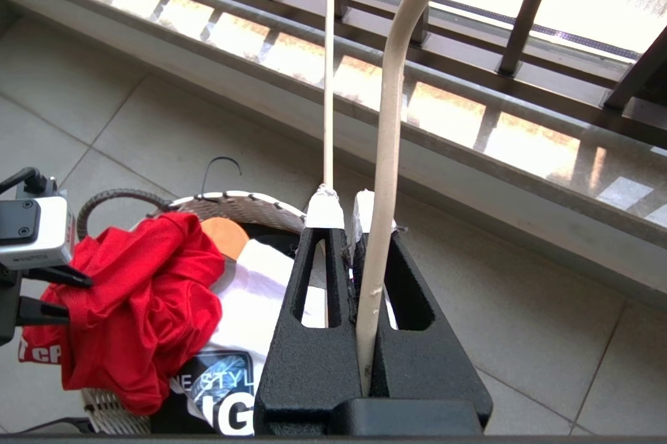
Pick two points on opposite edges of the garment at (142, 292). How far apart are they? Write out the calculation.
Real span ~ 20.8 cm
Opposite edges: (75, 388), (196, 216)
Span in the image = sqrt((196 - 75)**2 + (388 - 216)**2) = 210 px
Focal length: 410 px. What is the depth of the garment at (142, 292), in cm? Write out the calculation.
Depth = focal length * real span / span in the image = 410 * 20.8 / 210 = 40.6 cm
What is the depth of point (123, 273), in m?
0.40
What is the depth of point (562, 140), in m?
0.53
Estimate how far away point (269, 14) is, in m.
0.68
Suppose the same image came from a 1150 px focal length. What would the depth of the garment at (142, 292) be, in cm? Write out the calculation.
Depth = focal length * real span / span in the image = 1150 * 20.8 / 210 = 113.9 cm
